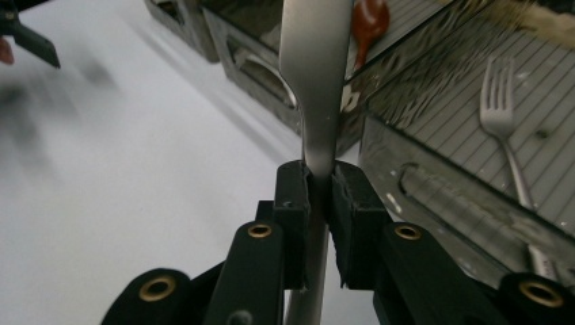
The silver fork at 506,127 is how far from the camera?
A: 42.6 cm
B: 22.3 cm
B

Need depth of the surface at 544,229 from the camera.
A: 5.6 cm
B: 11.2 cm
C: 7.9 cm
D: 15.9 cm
B

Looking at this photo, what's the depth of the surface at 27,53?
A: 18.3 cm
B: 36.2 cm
B

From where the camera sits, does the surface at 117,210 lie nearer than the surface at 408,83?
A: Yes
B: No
B

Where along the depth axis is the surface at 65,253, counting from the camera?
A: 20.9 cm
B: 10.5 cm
A

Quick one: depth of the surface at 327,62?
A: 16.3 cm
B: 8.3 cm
B

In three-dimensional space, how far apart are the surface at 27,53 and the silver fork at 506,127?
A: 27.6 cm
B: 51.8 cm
B

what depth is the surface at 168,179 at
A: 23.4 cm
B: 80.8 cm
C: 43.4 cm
A

